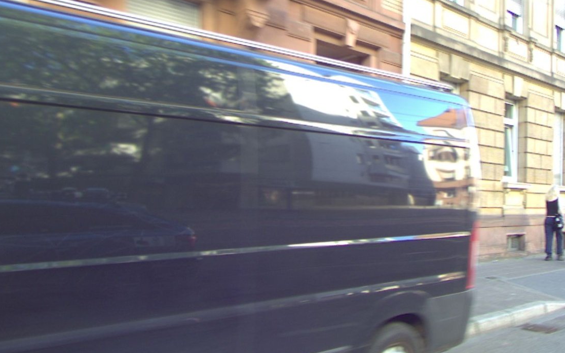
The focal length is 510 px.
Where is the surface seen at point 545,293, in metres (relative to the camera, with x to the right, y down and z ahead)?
(4.30, 1.83, 8.09)

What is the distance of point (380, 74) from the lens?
3.69m

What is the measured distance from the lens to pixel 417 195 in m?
3.72

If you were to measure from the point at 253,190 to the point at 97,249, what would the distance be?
88cm

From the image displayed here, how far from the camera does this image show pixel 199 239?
265 cm

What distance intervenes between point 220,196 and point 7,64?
1.12m

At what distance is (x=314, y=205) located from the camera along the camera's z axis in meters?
3.16

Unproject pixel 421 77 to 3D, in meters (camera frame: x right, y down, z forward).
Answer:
(1.10, -0.75, 4.01)

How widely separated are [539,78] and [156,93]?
12978 millimetres

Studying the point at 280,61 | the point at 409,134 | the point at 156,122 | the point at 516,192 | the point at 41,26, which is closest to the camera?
the point at 41,26

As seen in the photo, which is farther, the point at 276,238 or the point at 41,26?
the point at 276,238

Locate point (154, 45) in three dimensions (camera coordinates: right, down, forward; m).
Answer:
(-0.64, -0.63, 2.62)

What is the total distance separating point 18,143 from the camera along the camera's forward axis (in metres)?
2.21

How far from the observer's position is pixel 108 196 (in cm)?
242

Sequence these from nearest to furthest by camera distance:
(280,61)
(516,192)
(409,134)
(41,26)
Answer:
(41,26)
(280,61)
(409,134)
(516,192)

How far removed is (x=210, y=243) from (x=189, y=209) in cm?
21

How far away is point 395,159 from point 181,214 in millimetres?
1656

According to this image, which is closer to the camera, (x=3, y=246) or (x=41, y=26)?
(x=3, y=246)

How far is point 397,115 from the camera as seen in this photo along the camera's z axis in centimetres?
366

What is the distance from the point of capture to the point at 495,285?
8226 millimetres

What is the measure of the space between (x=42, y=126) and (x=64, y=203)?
0.34 m

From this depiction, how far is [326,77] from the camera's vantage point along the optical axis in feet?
10.5

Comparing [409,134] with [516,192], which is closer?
[409,134]
